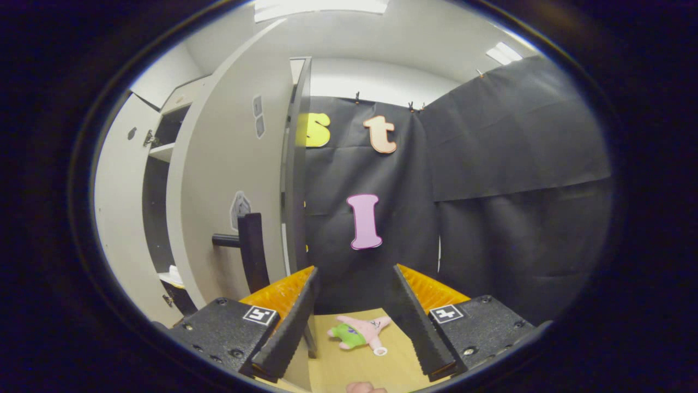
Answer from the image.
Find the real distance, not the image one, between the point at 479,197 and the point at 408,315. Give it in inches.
roughly 31.3 inches
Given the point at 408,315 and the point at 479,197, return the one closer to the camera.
the point at 408,315
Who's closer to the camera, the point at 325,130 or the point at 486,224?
the point at 486,224
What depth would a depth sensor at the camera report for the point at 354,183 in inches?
roughly 35.2 inches
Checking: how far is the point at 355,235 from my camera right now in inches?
roughly 33.6 inches
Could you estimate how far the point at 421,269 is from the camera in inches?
roughly 35.3 inches
